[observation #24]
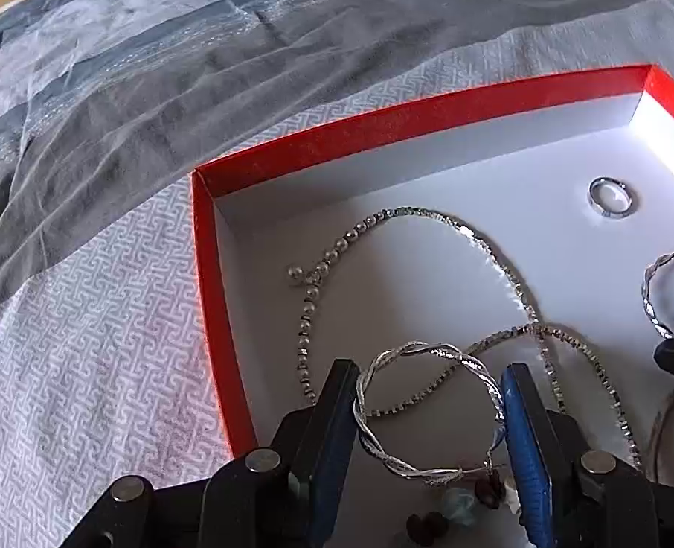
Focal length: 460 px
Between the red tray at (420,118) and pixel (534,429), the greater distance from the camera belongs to the red tray at (420,118).
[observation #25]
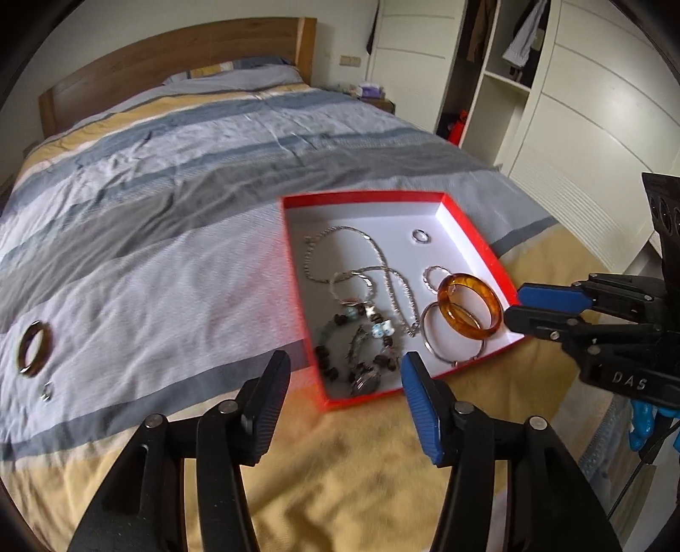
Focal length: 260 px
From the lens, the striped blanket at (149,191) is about 0.324 m away.
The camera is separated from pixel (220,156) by 0.410 m.
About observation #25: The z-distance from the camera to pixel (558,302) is 0.139 m.
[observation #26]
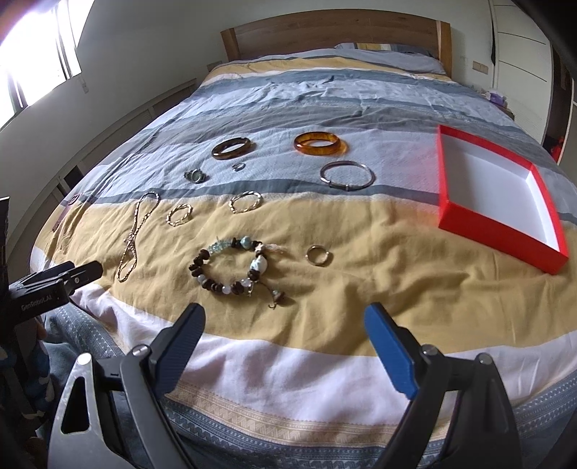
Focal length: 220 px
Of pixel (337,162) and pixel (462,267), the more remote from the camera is pixel (337,162).
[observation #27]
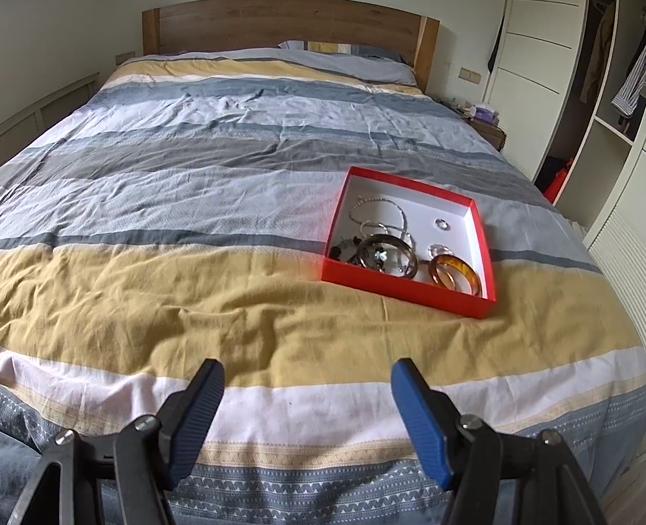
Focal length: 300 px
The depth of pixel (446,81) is 1.673 m.
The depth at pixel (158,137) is 0.578 m.
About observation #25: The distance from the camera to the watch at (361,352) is 0.204 m.
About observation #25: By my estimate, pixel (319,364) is 0.192 m from the camera.
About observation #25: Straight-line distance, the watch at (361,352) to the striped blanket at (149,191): 0.422 m.
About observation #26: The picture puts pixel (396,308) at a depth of 0.156 m.
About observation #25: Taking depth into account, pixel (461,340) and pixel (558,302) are 0.101 m apart.
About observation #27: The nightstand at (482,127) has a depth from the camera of 1.541 m.
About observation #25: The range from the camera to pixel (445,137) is 1.389 m.
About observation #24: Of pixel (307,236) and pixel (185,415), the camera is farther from pixel (307,236).
